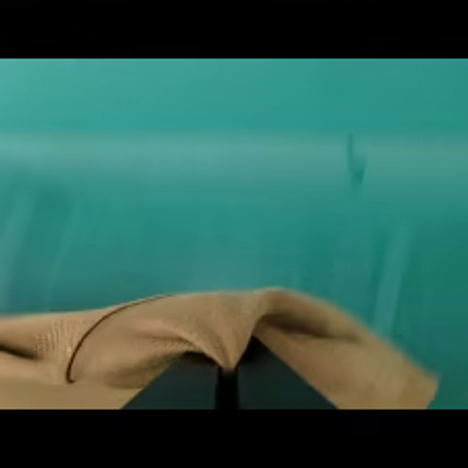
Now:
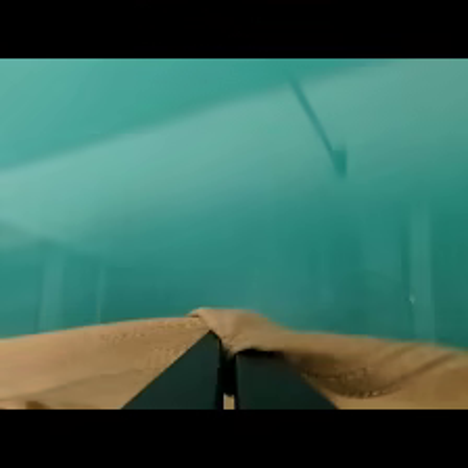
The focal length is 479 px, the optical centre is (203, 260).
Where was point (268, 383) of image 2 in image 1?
on the gripper
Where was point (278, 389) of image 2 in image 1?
on the gripper
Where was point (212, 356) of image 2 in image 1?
on the gripper
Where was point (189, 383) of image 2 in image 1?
on the gripper
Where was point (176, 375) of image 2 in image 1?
on the gripper
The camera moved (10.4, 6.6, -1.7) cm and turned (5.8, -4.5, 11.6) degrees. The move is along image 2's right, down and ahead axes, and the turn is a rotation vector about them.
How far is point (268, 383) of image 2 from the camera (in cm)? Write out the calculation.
Same point in image 1: it moves with the camera, so can't triangulate
Depth ≈ 14.0 cm
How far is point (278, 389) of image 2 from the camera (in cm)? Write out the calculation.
Same point in image 1: it moves with the camera, so can't triangulate
Depth ≈ 13.6 cm
